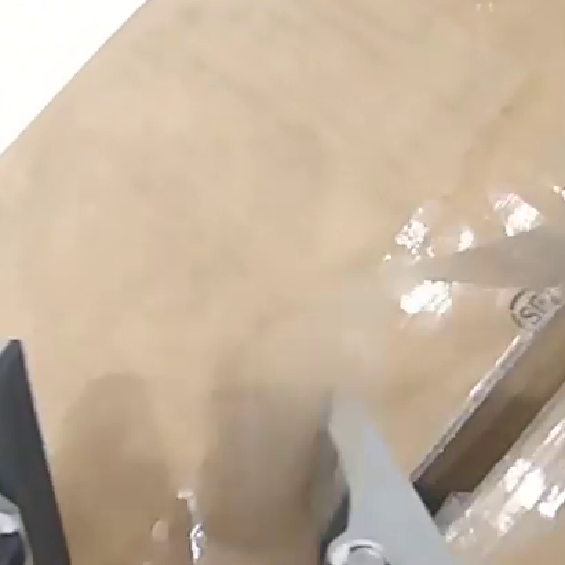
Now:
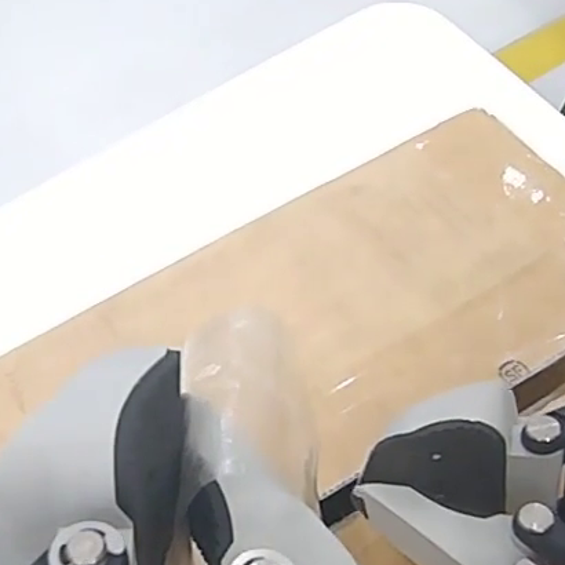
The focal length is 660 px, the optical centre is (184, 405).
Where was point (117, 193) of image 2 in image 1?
out of view
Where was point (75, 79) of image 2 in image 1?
out of view
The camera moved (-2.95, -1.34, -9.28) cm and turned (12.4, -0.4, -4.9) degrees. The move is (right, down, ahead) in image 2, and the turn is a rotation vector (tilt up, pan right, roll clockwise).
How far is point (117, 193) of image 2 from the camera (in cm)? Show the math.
Same point in image 1: out of view, so can't triangulate
Depth ≈ 49.7 cm
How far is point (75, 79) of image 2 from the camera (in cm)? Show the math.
Same point in image 1: out of view, so can't triangulate
Depth ≈ 138.0 cm
